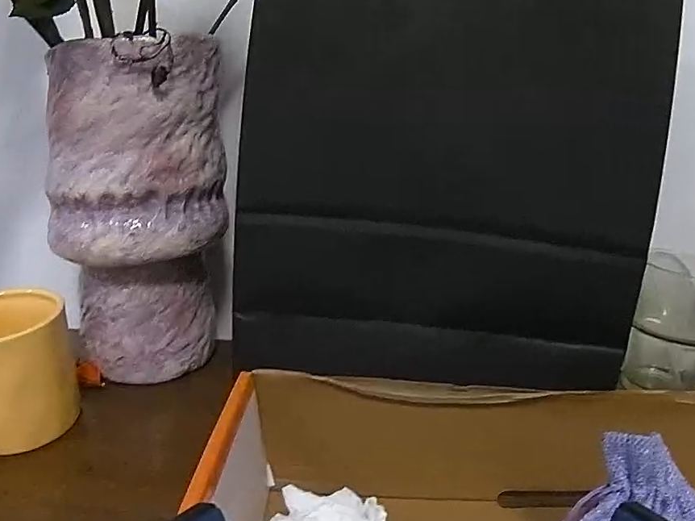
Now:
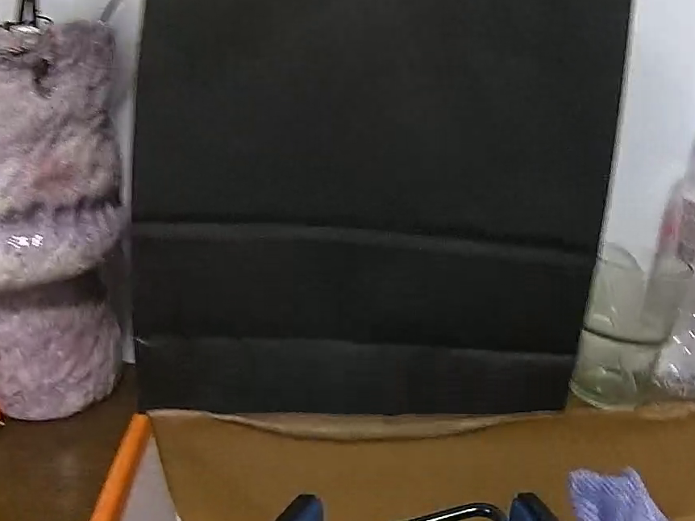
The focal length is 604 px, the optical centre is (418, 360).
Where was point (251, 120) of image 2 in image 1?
[346, 129]
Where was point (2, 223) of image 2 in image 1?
[119, 207]
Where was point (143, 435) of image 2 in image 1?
[246, 390]
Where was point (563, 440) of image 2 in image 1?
[606, 416]
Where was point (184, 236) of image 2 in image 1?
[283, 226]
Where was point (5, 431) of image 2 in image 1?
[105, 392]
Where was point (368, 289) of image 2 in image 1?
[444, 280]
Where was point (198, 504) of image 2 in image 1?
[288, 455]
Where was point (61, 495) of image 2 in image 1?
[158, 447]
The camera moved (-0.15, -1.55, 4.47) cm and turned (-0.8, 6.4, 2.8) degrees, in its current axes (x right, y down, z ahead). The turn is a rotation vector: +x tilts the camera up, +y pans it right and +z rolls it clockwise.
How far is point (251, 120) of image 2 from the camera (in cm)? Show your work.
Match in image 1: (346, 129)
Lens distortion: too large to triangulate
Depth ≈ 27.7 cm
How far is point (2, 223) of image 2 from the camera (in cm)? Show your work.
Match in image 1: (119, 207)
Lens distortion: too large to triangulate
Depth ≈ 26.5 cm
